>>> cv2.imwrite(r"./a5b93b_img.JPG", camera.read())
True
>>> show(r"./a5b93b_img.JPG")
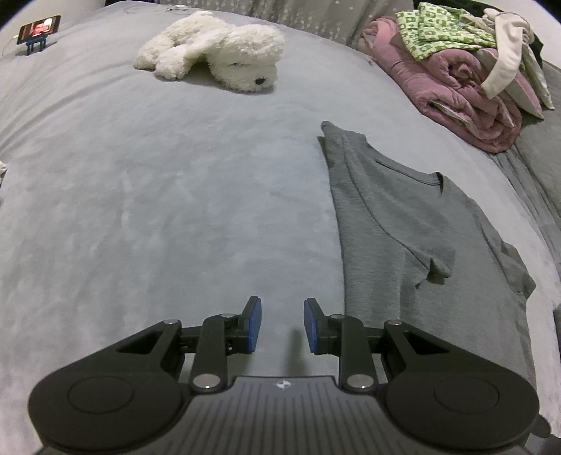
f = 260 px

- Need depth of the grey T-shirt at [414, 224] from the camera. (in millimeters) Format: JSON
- {"value_mm": 307}
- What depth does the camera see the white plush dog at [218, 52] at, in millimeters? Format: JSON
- {"value_mm": 320}
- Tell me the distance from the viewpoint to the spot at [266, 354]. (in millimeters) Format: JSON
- {"value_mm": 170}
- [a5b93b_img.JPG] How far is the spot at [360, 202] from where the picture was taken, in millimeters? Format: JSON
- {"value_mm": 291}
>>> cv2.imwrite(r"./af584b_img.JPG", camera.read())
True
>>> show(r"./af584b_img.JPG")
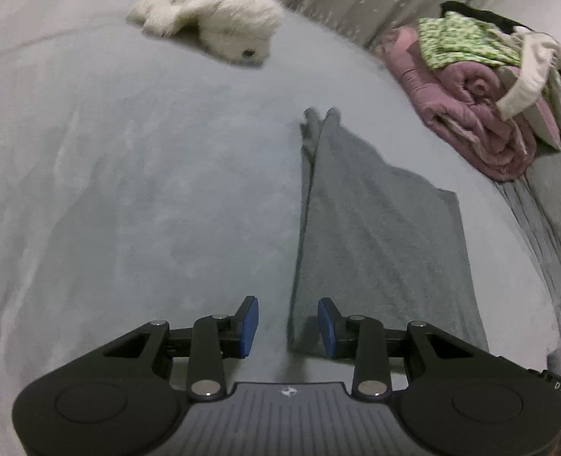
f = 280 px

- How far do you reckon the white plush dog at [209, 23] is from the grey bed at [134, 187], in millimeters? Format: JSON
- {"value_mm": 314}
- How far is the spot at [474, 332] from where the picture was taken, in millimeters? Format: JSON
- {"value_mm": 239}
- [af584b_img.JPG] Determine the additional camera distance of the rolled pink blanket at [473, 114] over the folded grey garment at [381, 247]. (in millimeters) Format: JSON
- {"value_mm": 455}
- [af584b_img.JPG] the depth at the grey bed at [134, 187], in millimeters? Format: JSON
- {"value_mm": 182}
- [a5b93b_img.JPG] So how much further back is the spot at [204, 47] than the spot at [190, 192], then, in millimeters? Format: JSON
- {"value_mm": 77}
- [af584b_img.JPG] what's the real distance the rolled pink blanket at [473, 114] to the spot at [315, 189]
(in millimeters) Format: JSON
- {"value_mm": 804}
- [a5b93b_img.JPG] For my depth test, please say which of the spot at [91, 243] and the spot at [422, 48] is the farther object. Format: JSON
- {"value": "spot at [422, 48]"}
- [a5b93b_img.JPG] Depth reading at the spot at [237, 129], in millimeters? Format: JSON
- {"value_mm": 306}
